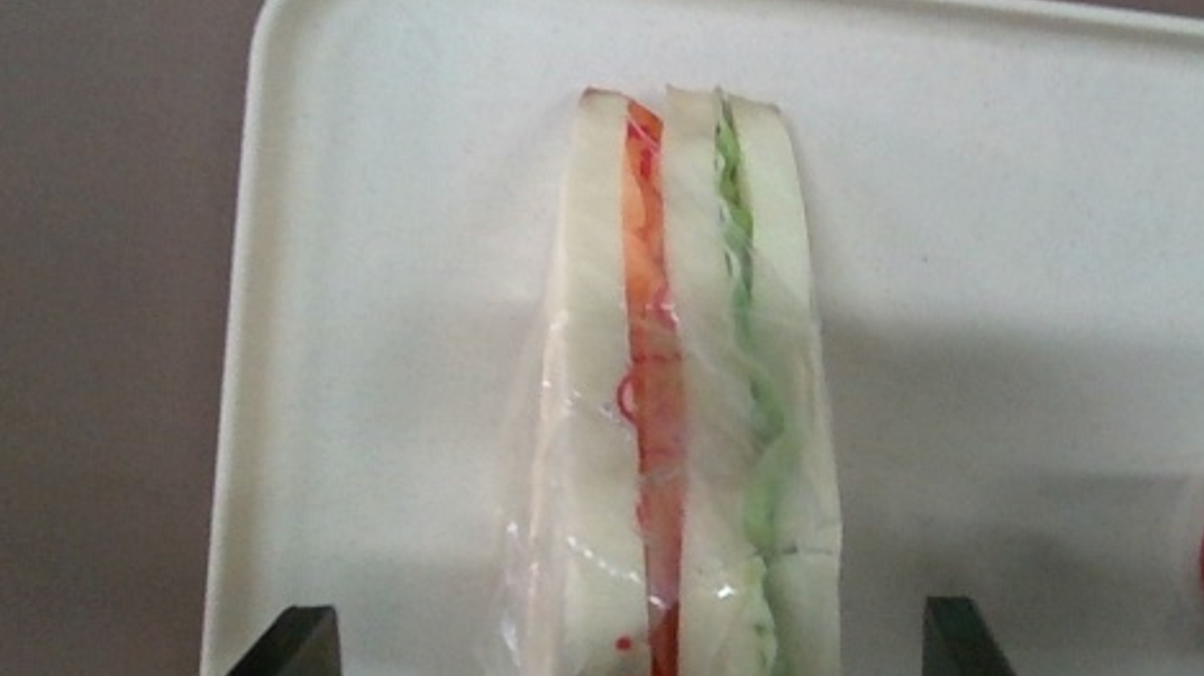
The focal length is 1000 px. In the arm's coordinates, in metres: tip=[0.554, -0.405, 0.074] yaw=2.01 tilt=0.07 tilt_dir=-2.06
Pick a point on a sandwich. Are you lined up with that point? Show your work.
Sandwich: pixel (687, 508)
Going straight down, the gripper lands at: (625, 571)
Gap right in the image ≈ 0.012 m
Gap up in the image ≈ 0.015 m
Image right, in the arm's axes = (cos(yaw), sin(yaw)) = (cos(2.01), sin(2.01)) = (-0.425, 0.905)
Image up, in the arm's axes = (-sin(yaw), cos(yaw)) = (-0.905, -0.425)
Move = gap right × image right + gap up × image up = 0.012 × (-0.425, 0.905) + 0.015 × (-0.905, -0.425) = (-0.019, 0.004) m
Target = tip + move = (0.554, -0.405) + (-0.019, 0.004) = (0.535, -0.401) m
Length of the move = √((-0.019)² + 0.004²) = 0.019 m
Lined up (within 0.02 m)? 0.019 < 0.02, so yes
